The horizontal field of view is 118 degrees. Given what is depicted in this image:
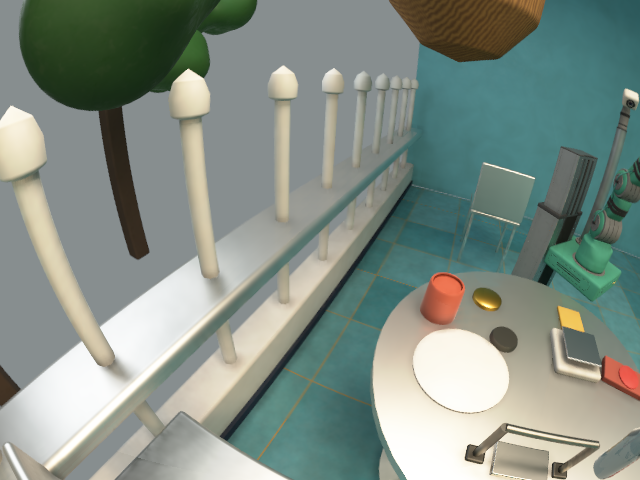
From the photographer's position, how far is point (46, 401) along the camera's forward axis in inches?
18.34

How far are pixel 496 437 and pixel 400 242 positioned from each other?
2.264 m

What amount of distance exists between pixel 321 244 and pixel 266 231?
62.8 cm

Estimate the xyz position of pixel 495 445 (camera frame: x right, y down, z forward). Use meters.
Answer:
(0.360, 0.422, 0.465)

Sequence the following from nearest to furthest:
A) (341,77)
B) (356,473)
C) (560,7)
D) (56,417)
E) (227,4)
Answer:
(56,417)
(356,473)
(341,77)
(227,4)
(560,7)

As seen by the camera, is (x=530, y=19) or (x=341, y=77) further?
(x=341, y=77)

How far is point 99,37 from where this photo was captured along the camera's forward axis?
1.643 feet

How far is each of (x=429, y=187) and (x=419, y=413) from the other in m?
3.577

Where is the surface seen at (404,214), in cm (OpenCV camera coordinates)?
(86.6, -26.1, 308.8)

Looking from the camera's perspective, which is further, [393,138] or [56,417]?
[393,138]

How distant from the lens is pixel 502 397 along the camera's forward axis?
567 mm

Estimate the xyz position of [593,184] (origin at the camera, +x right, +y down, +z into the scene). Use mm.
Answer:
(3302, -670, 2665)

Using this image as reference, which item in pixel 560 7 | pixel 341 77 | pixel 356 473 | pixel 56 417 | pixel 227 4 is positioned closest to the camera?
pixel 56 417

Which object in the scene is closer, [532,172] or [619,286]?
[619,286]

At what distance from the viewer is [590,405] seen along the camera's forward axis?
1.643ft

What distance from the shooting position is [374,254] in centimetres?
243.3

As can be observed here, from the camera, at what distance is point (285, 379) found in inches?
56.35

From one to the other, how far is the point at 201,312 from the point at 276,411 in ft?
2.505

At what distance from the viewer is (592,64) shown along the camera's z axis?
2.081 metres

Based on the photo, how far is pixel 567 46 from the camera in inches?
84.67

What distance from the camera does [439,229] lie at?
9.367ft

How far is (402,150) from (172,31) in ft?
7.282

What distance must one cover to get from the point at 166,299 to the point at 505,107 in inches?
145.22
